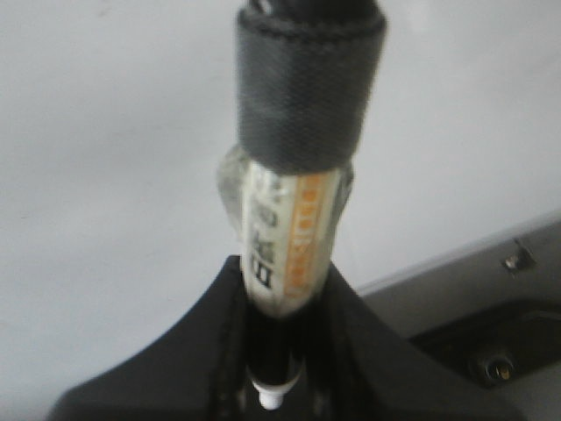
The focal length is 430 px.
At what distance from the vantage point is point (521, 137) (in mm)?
242

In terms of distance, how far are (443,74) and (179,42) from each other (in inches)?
4.48

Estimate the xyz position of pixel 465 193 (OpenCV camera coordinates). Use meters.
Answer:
(0.116, 0.002, 0.273)

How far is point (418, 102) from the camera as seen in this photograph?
196mm

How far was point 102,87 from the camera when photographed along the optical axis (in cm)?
14.6

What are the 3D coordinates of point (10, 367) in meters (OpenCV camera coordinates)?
(-0.168, 0.110, 0.269)

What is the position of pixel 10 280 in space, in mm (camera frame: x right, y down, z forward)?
(-130, 43, 208)

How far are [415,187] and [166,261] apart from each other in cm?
14.8

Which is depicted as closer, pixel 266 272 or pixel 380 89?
pixel 266 272

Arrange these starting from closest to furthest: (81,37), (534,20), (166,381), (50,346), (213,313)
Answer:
1. (166,381)
2. (213,313)
3. (81,37)
4. (534,20)
5. (50,346)

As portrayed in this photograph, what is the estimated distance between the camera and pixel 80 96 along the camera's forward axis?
14.7cm

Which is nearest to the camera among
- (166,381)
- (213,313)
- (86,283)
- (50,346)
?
(166,381)

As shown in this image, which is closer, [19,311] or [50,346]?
[19,311]

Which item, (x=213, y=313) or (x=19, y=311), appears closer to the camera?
(x=213, y=313)

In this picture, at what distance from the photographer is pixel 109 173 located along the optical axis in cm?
17.7

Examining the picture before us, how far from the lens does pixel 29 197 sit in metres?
0.17

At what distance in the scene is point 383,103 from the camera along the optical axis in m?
0.19

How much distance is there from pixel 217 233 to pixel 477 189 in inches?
6.52

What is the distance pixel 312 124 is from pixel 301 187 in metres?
0.01

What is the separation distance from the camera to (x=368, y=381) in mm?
65

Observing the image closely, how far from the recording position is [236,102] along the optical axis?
0.17 metres

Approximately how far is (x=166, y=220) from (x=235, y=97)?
7.8cm

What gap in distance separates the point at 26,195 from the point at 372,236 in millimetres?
196
